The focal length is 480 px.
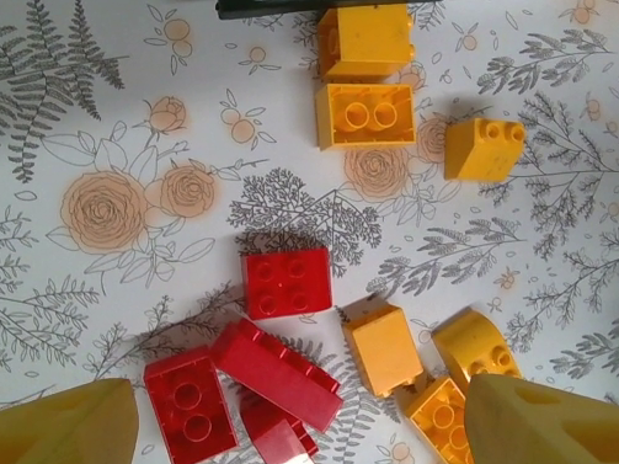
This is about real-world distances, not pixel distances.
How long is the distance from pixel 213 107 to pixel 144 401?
15.3cm

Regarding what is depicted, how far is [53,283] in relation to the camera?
0.225 metres

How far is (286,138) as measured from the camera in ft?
0.847

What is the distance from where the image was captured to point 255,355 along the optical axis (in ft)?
0.728

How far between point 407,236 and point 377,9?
124 mm

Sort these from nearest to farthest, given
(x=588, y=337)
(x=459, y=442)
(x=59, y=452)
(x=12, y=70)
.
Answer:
(x=59, y=452), (x=12, y=70), (x=459, y=442), (x=588, y=337)

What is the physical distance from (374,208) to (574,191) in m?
0.141

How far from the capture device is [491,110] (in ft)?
0.971

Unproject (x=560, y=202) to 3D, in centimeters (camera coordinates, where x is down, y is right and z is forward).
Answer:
(-1.9, 16.1, 31.1)

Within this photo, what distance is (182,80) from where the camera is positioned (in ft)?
0.794

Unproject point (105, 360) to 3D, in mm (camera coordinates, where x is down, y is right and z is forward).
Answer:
(63, -100, 232)

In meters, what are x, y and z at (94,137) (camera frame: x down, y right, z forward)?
(-0.046, -0.106, 0.230)

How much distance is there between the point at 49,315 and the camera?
0.224 metres

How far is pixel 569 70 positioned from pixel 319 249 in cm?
21.0

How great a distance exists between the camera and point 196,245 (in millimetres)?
244

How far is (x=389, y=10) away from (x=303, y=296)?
15.1 centimetres

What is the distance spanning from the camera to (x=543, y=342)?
307 mm

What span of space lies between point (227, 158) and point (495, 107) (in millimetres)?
169

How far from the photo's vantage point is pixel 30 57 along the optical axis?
221 millimetres

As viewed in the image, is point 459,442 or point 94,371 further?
point 459,442

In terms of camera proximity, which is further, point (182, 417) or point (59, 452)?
point (182, 417)

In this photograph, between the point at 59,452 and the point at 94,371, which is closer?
the point at 59,452

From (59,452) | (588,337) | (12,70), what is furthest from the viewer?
(588,337)
